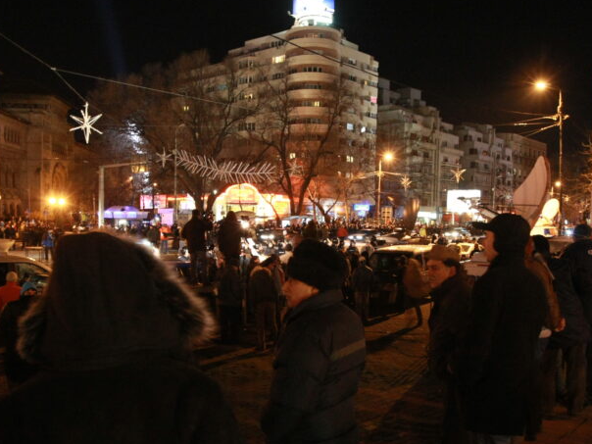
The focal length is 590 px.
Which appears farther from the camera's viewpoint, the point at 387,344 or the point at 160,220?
the point at 160,220

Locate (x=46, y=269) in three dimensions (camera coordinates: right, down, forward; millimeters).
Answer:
(-4610, 878, 10973)

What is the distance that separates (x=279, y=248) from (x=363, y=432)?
52.6ft

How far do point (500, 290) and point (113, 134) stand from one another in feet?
156

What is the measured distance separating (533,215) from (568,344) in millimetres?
6034

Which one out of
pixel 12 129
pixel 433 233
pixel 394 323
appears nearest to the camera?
pixel 394 323

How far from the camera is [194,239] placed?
15.4 meters

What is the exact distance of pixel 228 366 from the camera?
9.21 m

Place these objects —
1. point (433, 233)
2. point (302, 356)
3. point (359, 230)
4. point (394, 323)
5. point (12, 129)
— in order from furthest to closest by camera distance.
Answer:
point (12, 129) → point (433, 233) → point (359, 230) → point (394, 323) → point (302, 356)

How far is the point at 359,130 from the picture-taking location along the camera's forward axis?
79766mm

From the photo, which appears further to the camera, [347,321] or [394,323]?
[394,323]

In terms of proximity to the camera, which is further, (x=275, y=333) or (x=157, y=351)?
(x=275, y=333)

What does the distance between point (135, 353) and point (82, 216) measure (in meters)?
43.8

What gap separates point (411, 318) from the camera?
14.5 m

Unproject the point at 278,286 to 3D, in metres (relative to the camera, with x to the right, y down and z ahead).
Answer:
(-0.31, 1.18, 10.68)

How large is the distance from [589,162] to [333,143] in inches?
679

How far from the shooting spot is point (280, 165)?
32351 mm

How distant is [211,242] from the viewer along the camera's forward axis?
66.3 ft

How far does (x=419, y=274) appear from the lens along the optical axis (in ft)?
32.1

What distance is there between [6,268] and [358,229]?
2476 cm

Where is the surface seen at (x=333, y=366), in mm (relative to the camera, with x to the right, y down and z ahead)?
(187, 715, 2895)

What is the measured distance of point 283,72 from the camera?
80.3 meters

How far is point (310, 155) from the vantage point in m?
33.0
